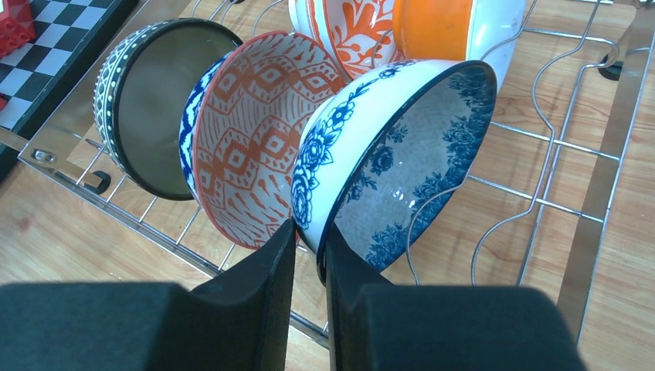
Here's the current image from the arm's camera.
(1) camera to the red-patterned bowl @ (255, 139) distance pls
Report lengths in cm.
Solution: Its depth is about 21.6 cm.
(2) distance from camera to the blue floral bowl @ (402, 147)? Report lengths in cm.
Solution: I'd say 18.2 cm.
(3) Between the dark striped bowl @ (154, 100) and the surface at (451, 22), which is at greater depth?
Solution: The dark striped bowl @ (154, 100) is the more distant one.
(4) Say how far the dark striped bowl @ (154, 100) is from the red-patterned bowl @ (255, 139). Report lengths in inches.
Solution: About 2.6 in.
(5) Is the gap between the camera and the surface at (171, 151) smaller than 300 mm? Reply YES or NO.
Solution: YES.
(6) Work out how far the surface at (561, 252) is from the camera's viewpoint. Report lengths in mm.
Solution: About 214 mm from the camera.
